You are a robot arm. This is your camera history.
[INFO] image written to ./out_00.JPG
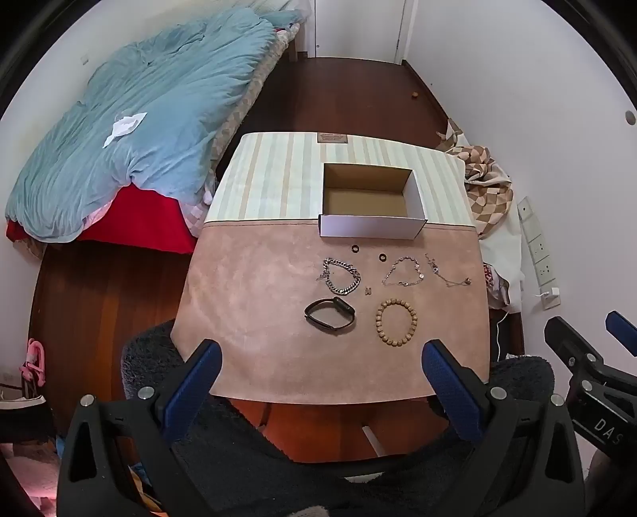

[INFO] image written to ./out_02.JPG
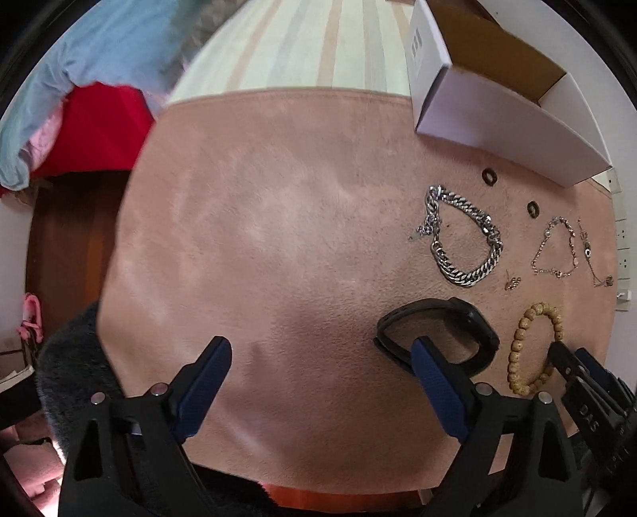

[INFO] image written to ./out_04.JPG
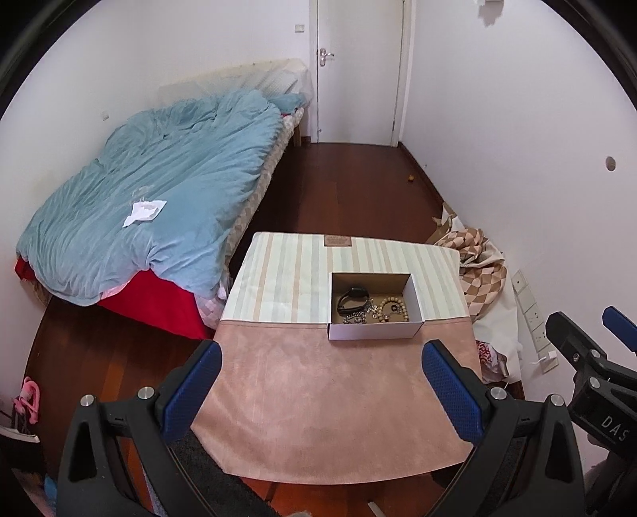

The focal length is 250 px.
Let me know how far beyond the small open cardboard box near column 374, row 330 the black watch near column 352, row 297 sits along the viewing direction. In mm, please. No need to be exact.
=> Roughly 101 mm
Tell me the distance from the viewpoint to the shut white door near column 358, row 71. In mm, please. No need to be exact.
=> Roughly 1727 mm
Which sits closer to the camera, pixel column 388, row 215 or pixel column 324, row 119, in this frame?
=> Pixel column 388, row 215
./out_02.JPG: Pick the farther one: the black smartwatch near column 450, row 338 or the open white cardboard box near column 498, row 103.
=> The black smartwatch
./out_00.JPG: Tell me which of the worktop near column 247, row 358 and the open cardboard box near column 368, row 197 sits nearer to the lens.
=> The worktop
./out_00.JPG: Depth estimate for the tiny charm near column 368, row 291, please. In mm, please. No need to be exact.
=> Roughly 397 mm
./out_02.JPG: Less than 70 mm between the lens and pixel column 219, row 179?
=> No
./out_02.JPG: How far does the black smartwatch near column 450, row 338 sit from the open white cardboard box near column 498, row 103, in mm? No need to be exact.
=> Roughly 153 mm
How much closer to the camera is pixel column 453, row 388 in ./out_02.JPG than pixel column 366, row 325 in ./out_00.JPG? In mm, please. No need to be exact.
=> 310 mm
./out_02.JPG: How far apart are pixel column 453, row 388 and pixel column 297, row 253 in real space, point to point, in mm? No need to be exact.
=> Roughly 113 mm
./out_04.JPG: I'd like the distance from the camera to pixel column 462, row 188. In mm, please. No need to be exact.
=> Roughly 1237 mm
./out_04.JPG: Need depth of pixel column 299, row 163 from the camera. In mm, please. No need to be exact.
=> Roughly 1990 mm
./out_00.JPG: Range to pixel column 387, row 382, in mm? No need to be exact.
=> Roughly 344 mm
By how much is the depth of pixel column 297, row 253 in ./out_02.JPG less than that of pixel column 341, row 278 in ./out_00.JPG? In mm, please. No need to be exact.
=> 260 mm
